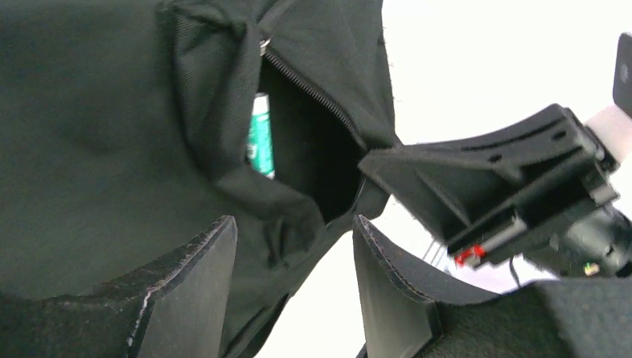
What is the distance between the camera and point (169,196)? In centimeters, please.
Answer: 23.0 centimeters
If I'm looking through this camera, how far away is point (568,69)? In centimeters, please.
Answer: 52.2 centimeters
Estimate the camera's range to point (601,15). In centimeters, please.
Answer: 47.6 centimeters
